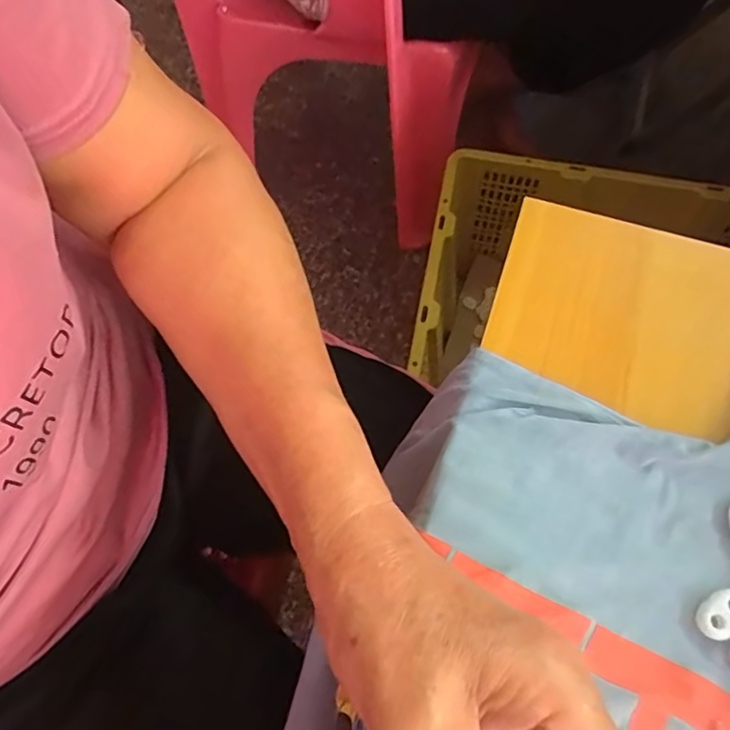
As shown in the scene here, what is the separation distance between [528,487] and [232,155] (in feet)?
0.713

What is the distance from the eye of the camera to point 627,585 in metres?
0.224

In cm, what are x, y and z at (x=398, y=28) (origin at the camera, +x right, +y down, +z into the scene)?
(3.8, -36.4, 62.8)

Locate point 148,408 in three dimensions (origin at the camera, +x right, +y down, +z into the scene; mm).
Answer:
(-121, 25, 329)

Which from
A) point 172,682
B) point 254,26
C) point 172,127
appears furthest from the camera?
point 254,26

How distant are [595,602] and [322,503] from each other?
0.122 m

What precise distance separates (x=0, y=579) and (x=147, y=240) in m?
0.173

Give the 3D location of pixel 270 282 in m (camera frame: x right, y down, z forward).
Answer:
(-0.043, -0.037, 0.266)

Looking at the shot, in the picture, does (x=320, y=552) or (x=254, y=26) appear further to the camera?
(x=254, y=26)

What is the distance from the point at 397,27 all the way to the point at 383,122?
43.0cm

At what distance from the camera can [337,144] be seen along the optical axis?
109.6 cm

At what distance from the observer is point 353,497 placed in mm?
202

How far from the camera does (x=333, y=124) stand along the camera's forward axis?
108.6cm

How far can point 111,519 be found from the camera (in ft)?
1.067

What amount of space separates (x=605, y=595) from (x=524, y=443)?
0.232ft

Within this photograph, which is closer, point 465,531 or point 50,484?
point 465,531

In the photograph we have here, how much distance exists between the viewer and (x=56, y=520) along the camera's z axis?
0.962 ft

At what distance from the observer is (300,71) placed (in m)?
1.068

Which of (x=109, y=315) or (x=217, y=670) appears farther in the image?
(x=217, y=670)

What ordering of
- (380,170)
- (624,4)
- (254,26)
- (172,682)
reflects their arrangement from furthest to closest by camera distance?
(380,170)
(254,26)
(624,4)
(172,682)

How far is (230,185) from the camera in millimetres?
282

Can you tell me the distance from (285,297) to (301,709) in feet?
0.673

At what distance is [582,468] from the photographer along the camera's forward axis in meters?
0.247
